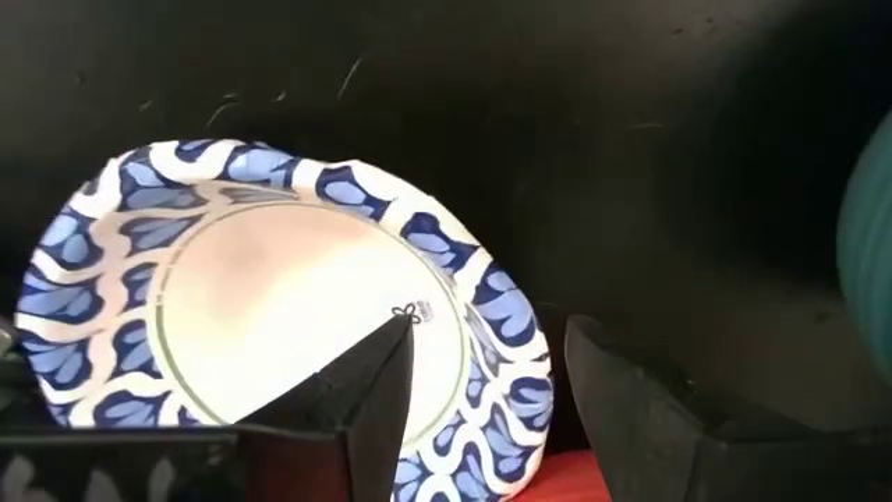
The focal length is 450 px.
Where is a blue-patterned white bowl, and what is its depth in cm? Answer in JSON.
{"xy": [230, 257], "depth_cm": 17.2}
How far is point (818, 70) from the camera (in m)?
0.14
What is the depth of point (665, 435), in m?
0.07
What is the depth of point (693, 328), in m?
0.18
